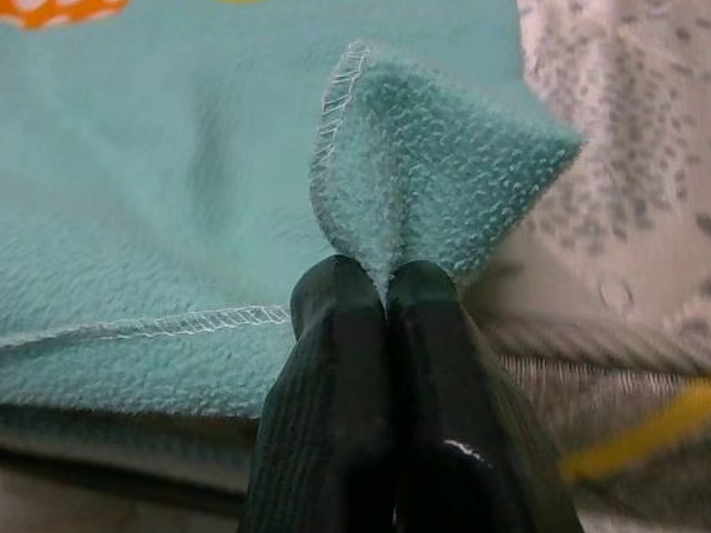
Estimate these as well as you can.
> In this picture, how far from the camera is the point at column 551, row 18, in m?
~0.187 m.
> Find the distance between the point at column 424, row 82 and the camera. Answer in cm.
~9.2 cm.
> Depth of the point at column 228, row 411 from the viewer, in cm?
~10.2 cm.
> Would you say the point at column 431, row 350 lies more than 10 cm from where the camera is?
No.
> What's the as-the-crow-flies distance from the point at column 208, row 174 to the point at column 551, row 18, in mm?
~138 mm.
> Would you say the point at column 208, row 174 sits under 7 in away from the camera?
Yes.
